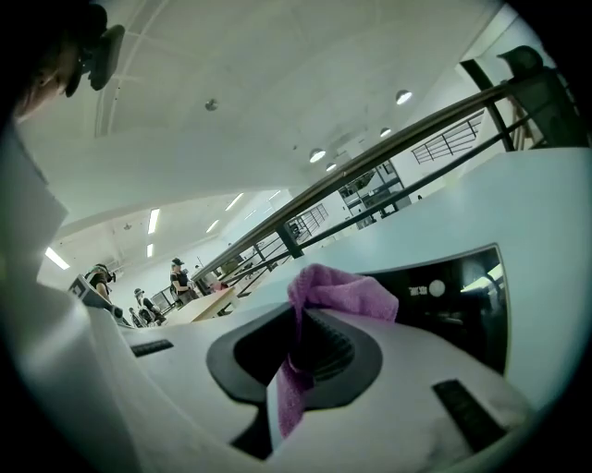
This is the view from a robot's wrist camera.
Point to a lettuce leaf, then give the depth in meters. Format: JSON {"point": null, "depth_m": null}
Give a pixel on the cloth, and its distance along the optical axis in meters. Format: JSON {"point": [340, 291], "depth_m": 0.10}
